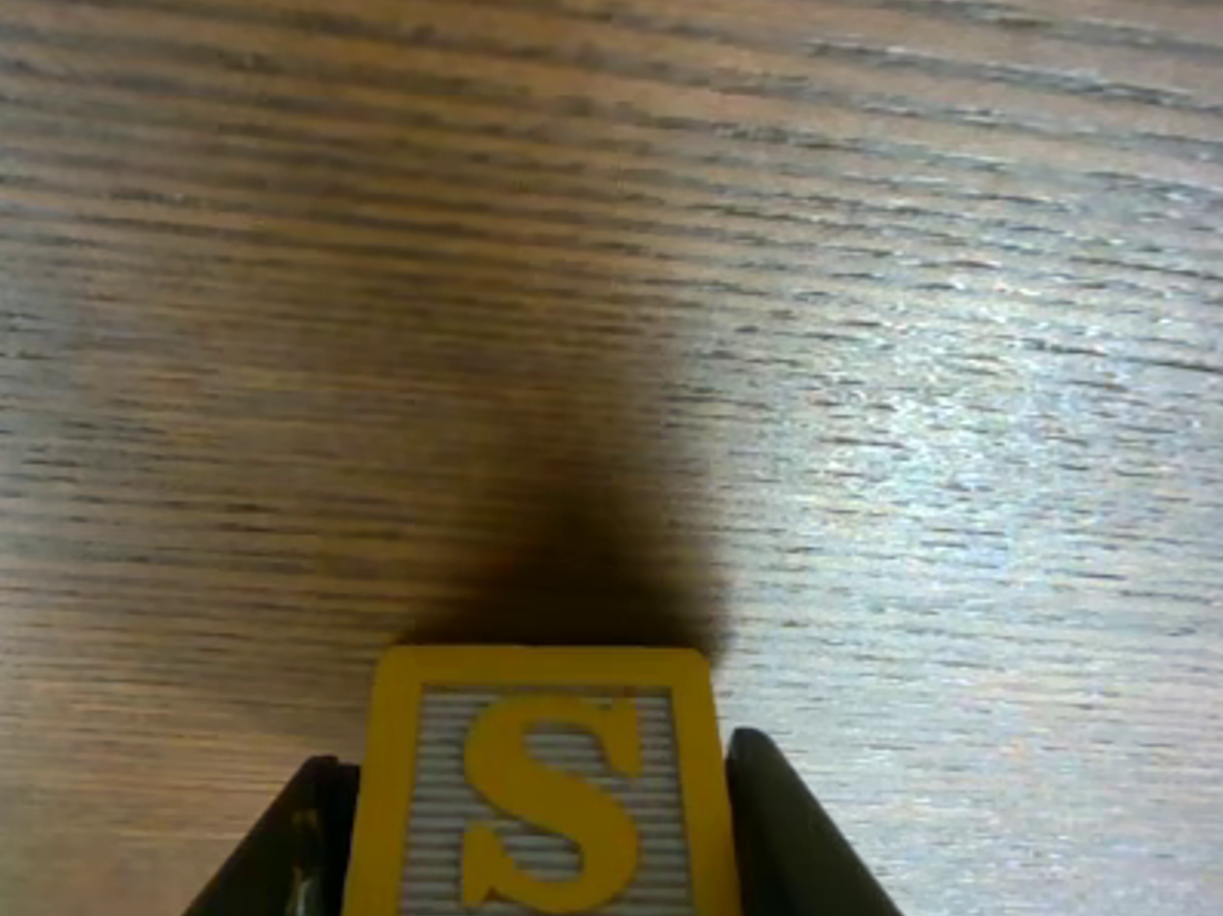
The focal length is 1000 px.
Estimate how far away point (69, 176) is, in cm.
6.1
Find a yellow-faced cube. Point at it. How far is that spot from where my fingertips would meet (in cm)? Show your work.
Where the fingertips would meet: at (503, 807), depth ≈ 9.5 cm
Yellow-faced cube: at (545, 871), depth ≈ 7.8 cm
Forward = object depth - fingertip depth = 7.8 - 9.5 = -1.7 cm
Right of the fingertips ≈ 0.3 cm
Down from the fingertips ≈ -0.1 cm
Distance = sqrt(forward^2 + right^2 + down^2) = sqrt((-1.7)^2 + 0.3^2 + (-0.1)^2) = 1.7 cm
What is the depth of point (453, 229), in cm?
6.4
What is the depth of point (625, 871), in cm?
7.8
